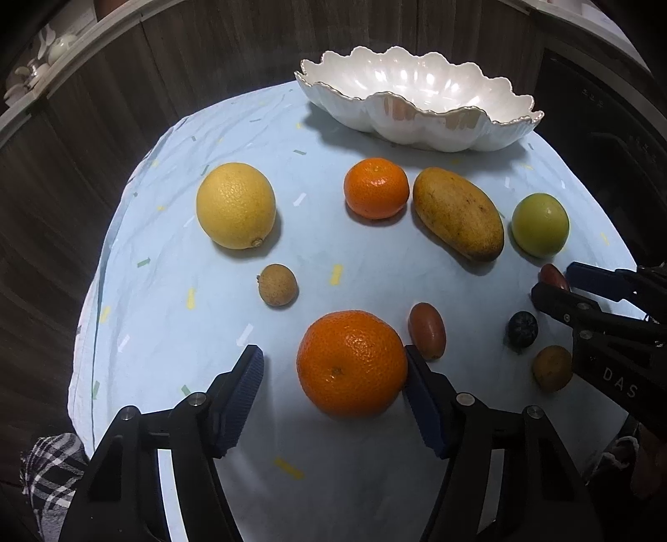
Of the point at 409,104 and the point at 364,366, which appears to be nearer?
the point at 364,366

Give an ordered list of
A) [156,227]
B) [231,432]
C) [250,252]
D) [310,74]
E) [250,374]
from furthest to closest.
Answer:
[310,74] > [156,227] > [250,252] > [250,374] > [231,432]

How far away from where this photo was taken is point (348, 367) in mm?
91

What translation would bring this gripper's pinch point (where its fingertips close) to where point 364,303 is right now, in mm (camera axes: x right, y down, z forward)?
(19, -24, 11)

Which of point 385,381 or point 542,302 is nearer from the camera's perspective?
point 385,381

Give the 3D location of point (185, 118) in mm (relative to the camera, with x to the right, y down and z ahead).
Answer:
(-247, -280, 318)

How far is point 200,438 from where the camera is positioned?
5.6 cm

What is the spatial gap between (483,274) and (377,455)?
0.408 ft

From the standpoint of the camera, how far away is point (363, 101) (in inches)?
6.28

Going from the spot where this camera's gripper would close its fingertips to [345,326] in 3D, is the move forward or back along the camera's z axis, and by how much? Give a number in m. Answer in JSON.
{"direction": "back", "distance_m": 0.031}

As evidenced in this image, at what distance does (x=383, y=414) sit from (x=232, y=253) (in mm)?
138

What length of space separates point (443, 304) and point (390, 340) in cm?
5.8

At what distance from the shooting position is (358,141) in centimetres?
22.6

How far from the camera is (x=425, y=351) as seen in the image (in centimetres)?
11.7

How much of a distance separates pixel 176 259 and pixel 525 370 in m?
0.25

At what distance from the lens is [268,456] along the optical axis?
103 millimetres

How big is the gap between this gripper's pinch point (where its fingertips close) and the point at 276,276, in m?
0.05

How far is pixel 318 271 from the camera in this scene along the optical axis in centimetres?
15.5

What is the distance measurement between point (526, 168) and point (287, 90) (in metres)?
0.36

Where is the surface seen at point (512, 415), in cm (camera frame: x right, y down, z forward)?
(6.3, 4.5, 6.3)

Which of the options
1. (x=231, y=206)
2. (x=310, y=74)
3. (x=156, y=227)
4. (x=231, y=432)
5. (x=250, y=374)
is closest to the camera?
(x=231, y=432)

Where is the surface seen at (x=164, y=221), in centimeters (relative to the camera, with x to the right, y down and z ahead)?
(-14.9, -5.6, 19.0)

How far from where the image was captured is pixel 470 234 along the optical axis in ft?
0.44

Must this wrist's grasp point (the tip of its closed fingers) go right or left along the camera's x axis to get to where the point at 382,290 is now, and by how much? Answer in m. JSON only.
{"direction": "right", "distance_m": 0.030}

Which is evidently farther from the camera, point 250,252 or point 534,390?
point 250,252

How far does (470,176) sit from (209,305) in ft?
0.77

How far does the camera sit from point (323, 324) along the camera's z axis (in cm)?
10.3
